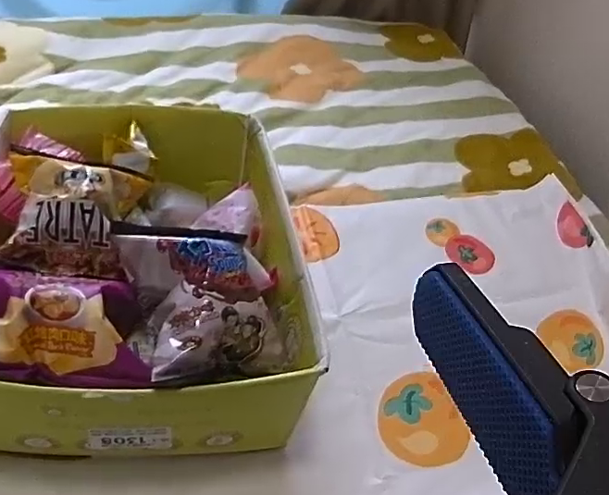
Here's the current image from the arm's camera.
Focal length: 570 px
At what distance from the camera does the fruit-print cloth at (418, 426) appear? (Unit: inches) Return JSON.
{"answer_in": 18.5}
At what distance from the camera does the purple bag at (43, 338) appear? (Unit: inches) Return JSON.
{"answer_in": 12.4}
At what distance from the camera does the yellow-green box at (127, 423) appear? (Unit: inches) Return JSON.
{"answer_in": 13.3}
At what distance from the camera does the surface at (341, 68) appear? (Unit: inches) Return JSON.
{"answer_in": 50.0}
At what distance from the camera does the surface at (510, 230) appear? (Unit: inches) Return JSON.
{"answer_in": 26.3}
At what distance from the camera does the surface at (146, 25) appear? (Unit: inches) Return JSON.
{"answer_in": 49.3}
